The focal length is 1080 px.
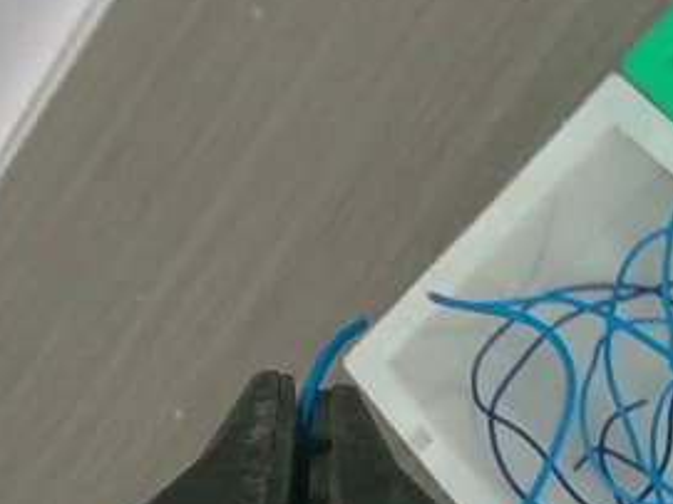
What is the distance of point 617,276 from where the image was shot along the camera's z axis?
358mm

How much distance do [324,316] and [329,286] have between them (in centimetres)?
1.2

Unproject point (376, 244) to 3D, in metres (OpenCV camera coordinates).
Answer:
(0.015, -0.003, 0.422)

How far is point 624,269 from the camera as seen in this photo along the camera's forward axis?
356 millimetres

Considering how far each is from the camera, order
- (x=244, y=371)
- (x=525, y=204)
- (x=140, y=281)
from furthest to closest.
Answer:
1. (x=140, y=281)
2. (x=244, y=371)
3. (x=525, y=204)

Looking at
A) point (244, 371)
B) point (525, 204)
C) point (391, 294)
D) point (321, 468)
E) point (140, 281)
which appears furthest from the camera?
point (140, 281)

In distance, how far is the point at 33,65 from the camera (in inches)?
20.07

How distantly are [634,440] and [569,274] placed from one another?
0.059 meters

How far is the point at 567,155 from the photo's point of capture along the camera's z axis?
12.11 inches

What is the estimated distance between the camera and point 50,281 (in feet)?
1.648

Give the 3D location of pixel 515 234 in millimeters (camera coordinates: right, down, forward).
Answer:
(52, -5, 318)

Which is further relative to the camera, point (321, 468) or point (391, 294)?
point (391, 294)

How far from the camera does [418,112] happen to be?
0.417m

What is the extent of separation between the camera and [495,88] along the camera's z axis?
1.321 feet

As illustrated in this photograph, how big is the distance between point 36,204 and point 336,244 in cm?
16.5

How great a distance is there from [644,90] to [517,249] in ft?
0.196

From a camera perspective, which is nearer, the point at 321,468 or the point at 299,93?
the point at 321,468

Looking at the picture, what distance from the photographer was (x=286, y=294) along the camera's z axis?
440 millimetres

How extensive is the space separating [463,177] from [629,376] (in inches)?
3.85

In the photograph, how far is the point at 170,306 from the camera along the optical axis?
0.467m

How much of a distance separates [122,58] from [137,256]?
0.301 feet

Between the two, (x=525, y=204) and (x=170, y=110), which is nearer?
(x=525, y=204)

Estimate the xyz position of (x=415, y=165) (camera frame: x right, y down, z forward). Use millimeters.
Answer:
(30, -33, 416)
